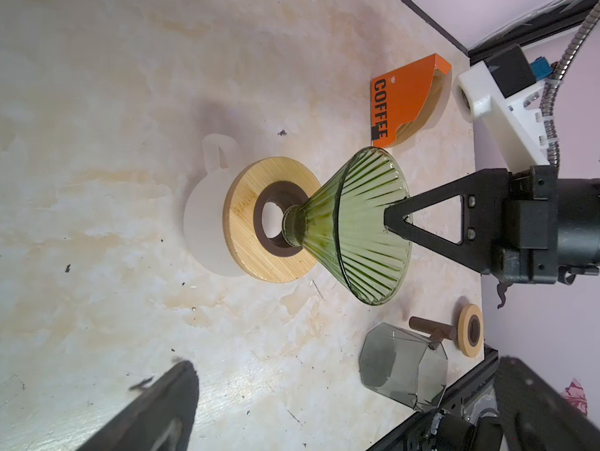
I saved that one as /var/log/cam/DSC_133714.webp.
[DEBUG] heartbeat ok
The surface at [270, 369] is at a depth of thirty-eight centimetres.
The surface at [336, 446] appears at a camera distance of forty-three centimetres.
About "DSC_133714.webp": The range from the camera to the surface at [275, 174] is twenty-seven centimetres.
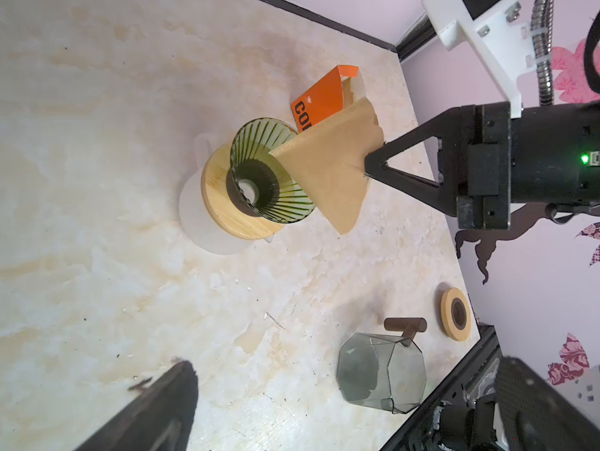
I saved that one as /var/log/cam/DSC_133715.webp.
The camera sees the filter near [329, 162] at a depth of twenty-six centimetres.
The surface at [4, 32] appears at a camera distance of thirty-three centimetres.
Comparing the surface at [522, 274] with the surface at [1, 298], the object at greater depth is the surface at [522, 274].
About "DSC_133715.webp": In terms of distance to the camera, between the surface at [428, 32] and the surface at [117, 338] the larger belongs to the surface at [428, 32].
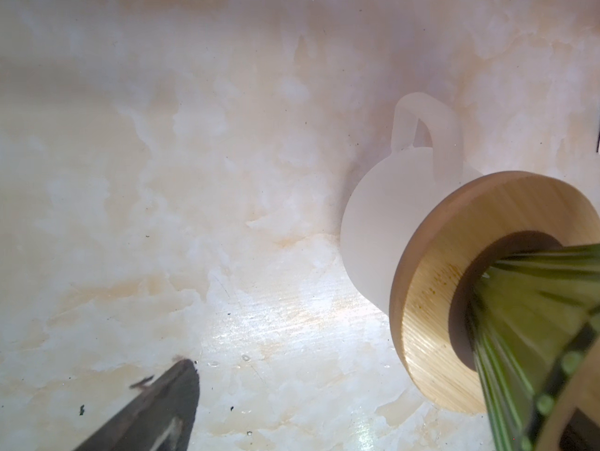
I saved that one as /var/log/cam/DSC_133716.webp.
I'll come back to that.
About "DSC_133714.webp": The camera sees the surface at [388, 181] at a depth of twenty-two centimetres.
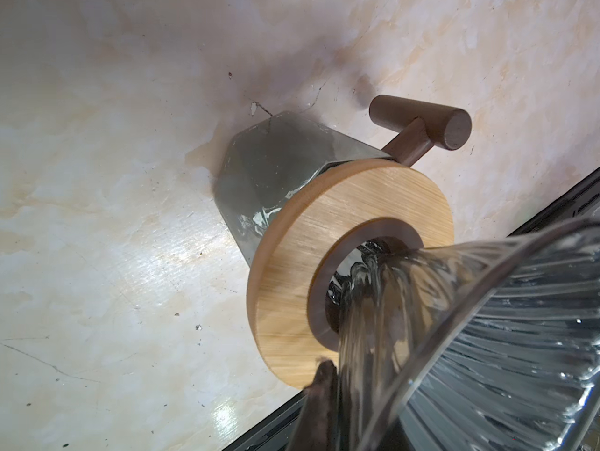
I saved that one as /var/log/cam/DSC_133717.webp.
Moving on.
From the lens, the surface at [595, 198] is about forty-two centimetres away.
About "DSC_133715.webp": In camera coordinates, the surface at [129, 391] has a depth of thirty-three centimetres.
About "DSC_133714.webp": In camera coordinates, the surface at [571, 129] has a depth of sixty-one centimetres.
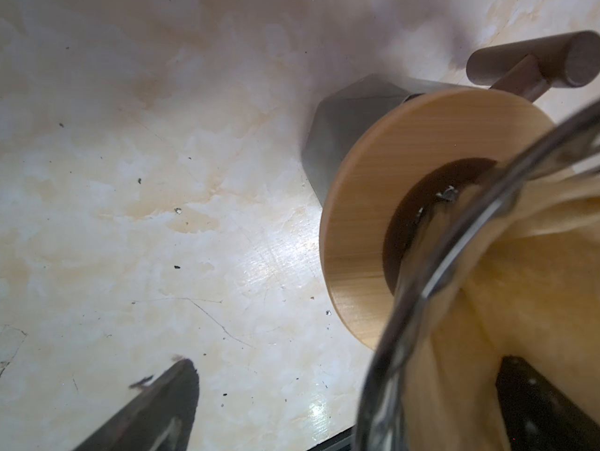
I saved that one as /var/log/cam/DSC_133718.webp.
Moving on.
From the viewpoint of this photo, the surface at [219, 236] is twenty-one centimetres away.
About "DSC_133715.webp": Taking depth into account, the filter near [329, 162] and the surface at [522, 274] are sixty-seven centimetres apart.
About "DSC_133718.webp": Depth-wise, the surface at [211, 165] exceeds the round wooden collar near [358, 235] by nine centimetres.
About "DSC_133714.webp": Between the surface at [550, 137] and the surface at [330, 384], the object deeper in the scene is the surface at [330, 384].
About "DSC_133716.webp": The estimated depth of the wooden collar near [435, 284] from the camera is eleven centimetres.
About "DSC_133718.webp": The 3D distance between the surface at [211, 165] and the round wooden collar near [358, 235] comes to twelve centimetres.
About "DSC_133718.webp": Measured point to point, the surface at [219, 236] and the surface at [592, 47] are twenty-one centimetres apart.
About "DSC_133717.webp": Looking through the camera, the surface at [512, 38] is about twenty-five centimetres away.
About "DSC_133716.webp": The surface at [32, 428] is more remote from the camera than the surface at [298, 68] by four centimetres.
